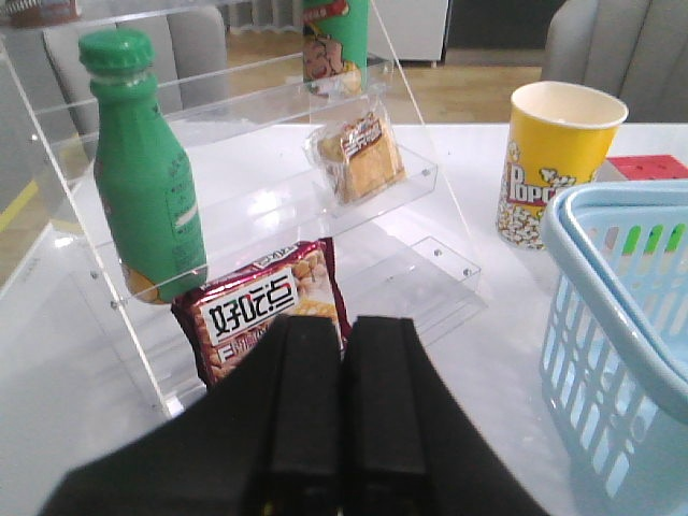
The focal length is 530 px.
the surface at (x=231, y=180)–the surface at (x=99, y=326) distance: 31cm.
range the surface at (x=588, y=24) to the surface at (x=41, y=346): 160cm.
depth at the surface at (x=99, y=326): 54cm.
the surface at (x=497, y=436) camera distance: 45cm.
d(the surface at (x=497, y=436), the surface at (x=354, y=205)): 24cm.
nearer item, the surface at (x=231, y=180) vs the surface at (x=41, y=346): The surface at (x=41, y=346).
foreground pick, the surface at (x=354, y=205) vs the surface at (x=588, y=24): The surface at (x=354, y=205).
